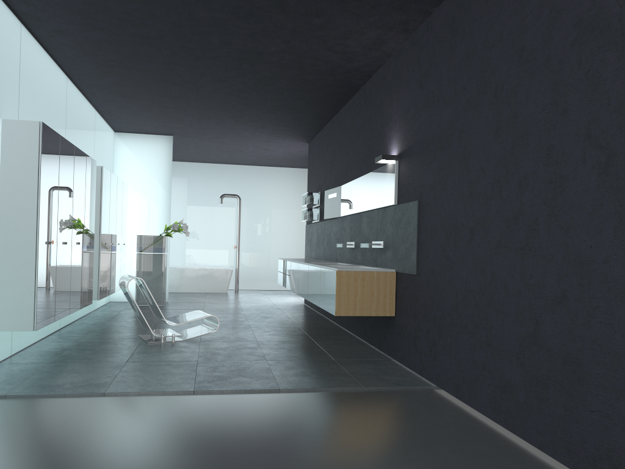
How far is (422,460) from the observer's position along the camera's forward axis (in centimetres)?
344

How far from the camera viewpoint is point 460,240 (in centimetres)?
484

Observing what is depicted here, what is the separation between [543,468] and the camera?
3364 millimetres

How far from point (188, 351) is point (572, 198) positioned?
4828 mm

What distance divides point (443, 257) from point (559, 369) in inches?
75.2

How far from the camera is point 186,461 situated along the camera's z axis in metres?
3.32

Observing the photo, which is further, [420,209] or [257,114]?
[257,114]

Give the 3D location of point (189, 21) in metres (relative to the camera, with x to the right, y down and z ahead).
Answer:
(-1.36, -2.49, 6.00)

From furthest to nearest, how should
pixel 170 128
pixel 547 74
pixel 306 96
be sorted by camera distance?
pixel 170 128 → pixel 306 96 → pixel 547 74

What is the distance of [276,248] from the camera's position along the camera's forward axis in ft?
54.3

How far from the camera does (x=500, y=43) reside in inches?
168

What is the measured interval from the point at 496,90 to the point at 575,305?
1.89m

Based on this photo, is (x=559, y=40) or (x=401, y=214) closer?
(x=559, y=40)

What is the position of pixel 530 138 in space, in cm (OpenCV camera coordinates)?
(154, -76, 382)

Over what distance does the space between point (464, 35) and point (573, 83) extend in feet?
5.77

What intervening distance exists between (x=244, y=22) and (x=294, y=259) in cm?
563

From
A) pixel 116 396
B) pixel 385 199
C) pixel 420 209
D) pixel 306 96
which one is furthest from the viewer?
pixel 306 96

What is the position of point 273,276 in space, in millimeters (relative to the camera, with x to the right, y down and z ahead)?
(-1201, 916, 16509)

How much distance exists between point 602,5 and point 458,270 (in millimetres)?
2401

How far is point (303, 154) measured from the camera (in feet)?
46.8

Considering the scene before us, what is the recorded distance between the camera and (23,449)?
3437 millimetres

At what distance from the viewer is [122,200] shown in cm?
1098

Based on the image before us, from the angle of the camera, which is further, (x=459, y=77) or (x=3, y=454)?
(x=459, y=77)
